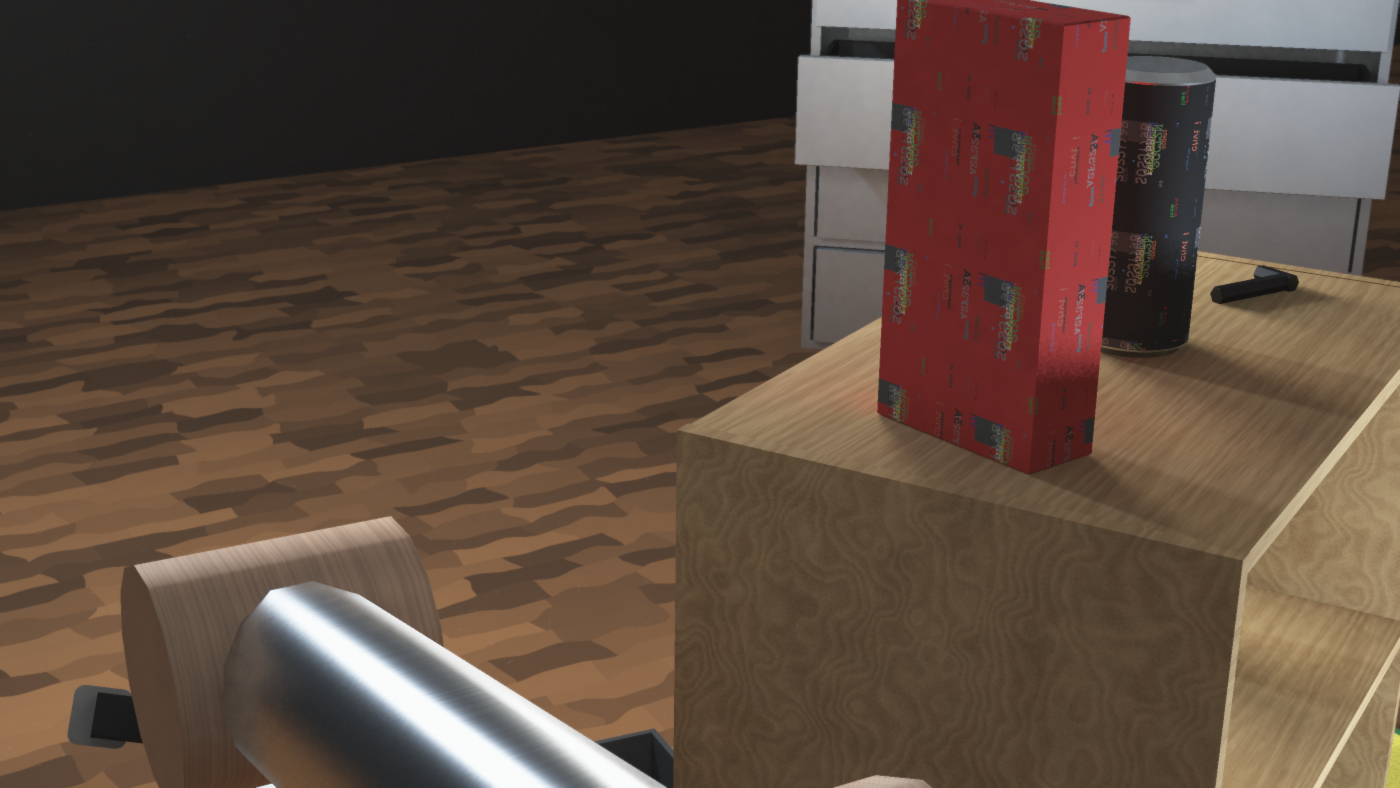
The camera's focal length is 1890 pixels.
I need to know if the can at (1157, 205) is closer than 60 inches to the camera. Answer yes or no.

Yes

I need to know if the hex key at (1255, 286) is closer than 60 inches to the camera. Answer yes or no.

Yes

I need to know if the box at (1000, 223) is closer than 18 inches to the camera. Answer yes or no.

No

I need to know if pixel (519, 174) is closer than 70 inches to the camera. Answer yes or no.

No

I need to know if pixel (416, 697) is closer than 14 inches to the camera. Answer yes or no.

No

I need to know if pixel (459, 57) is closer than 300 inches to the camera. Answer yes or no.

Yes

